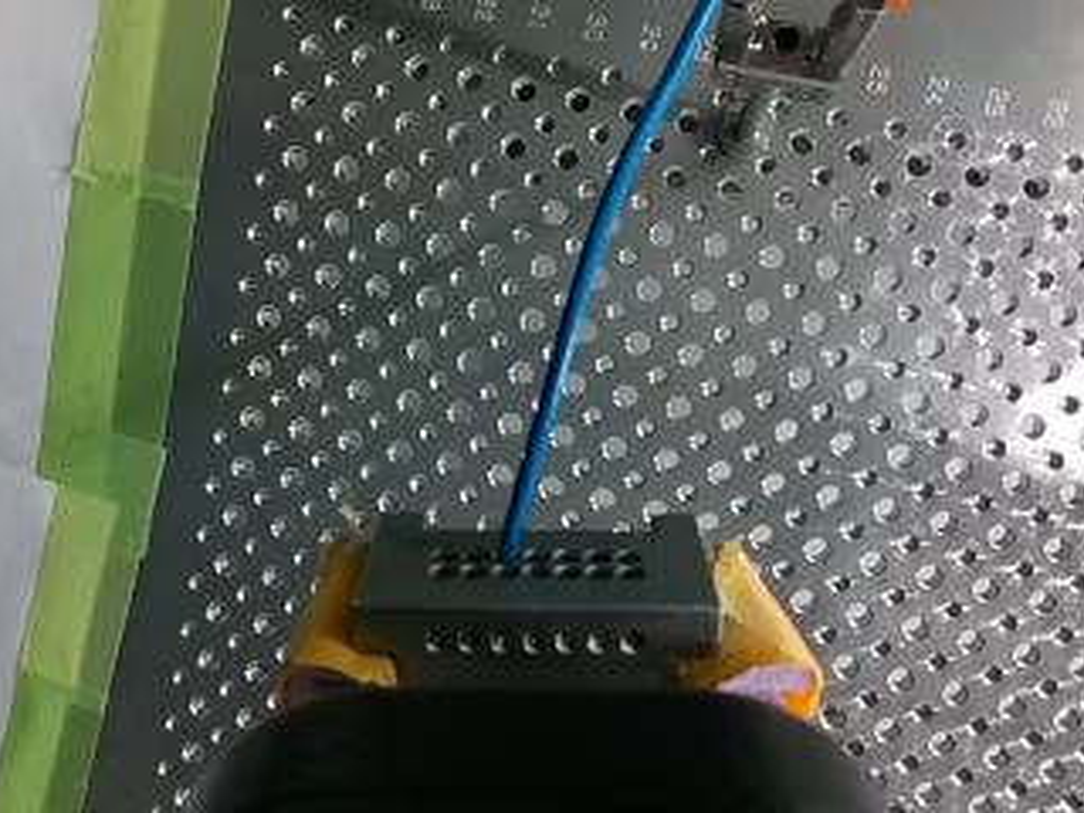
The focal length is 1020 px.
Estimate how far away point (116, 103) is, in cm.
38.8
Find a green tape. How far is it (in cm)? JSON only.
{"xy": [160, 35], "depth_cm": 38.3}
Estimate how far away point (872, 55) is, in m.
0.35
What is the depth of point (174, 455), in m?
0.40
